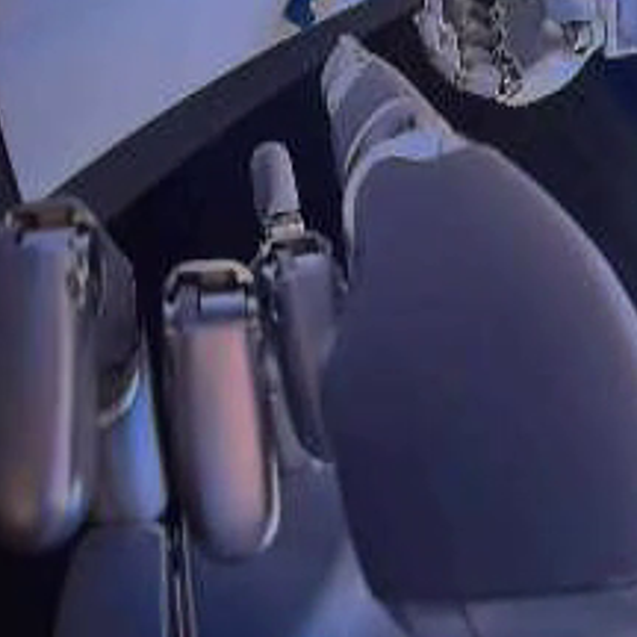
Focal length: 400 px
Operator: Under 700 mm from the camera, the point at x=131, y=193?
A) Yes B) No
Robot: A
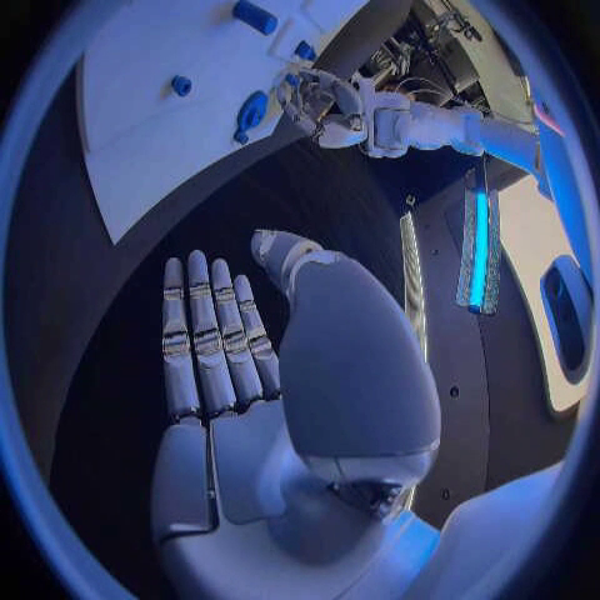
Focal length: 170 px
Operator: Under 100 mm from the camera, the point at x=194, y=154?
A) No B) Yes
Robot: A
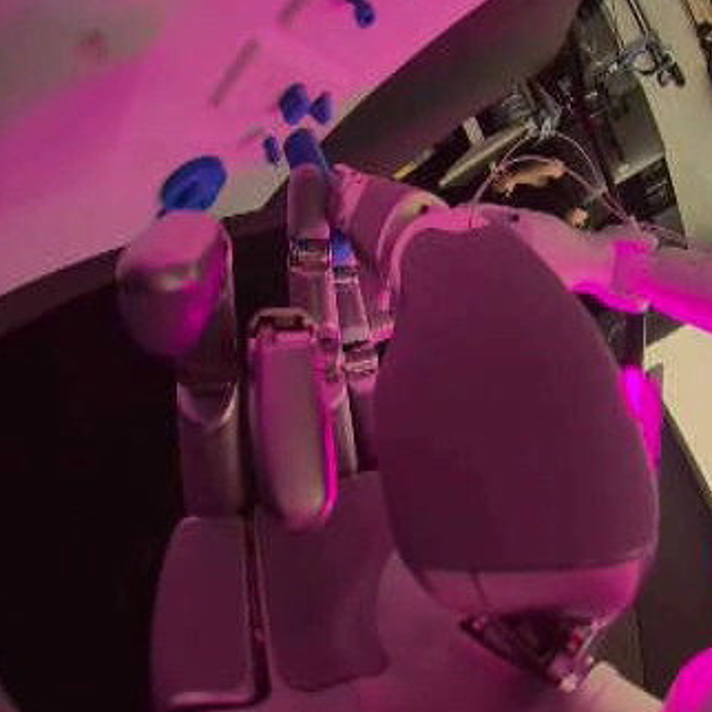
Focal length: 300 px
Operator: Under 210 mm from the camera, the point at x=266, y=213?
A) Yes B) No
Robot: B
